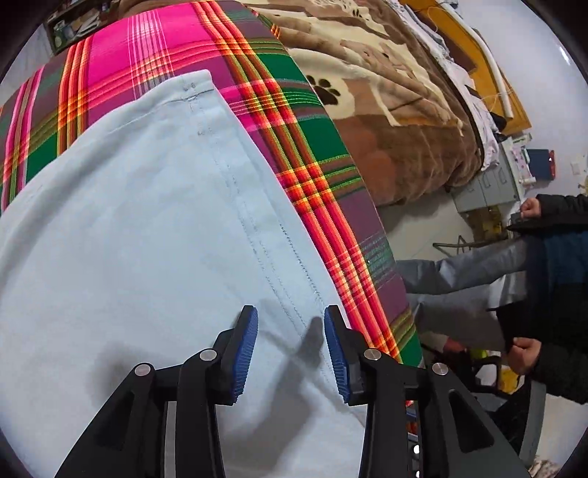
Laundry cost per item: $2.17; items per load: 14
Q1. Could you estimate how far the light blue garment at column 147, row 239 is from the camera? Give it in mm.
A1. 109 millimetres

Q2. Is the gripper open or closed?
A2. The gripper is open, with a gap between its two fingers.

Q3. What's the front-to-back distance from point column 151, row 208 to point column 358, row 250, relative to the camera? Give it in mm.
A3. 50 millimetres

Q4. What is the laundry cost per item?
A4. The laundry cost per item is $2.17.

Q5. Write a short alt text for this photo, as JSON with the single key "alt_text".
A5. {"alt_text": "A two-fingered gripper above pale blue fabric on a bright plaid cloth, with a seated person at the right."}

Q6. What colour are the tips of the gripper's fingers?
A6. The gripper's fingertips are dark blue.

